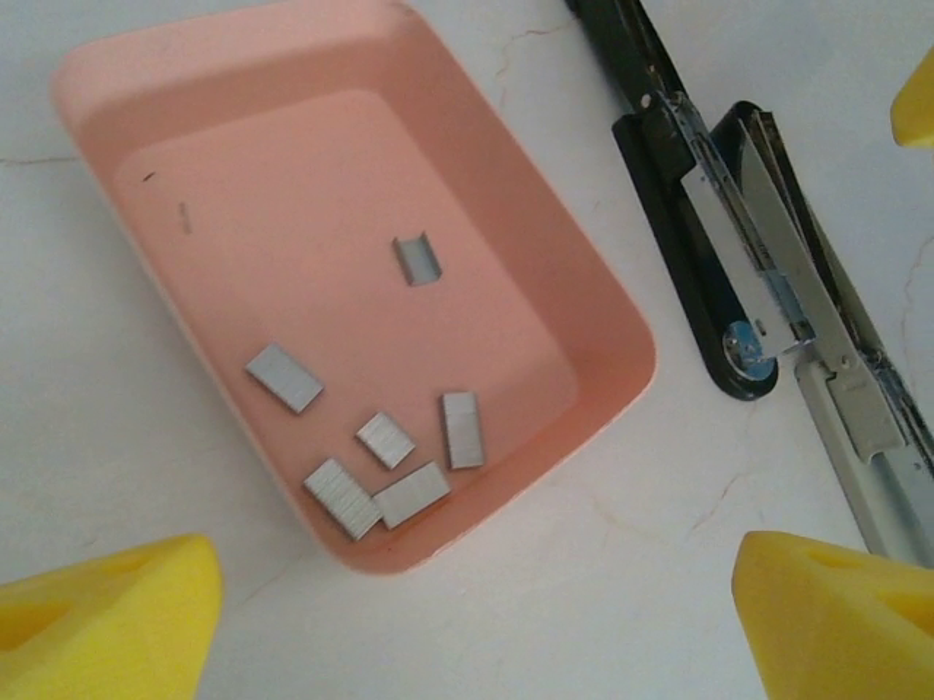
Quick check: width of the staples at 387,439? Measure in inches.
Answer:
roughly 0.7 inches
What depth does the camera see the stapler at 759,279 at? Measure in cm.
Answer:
That's 24.3 centimetres.
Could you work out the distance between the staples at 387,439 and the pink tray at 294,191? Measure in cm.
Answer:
Best guess: 10.3 centimetres.
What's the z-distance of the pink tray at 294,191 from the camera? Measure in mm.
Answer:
221 millimetres from the camera.
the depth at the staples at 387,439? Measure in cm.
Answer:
About 19.4 centimetres.
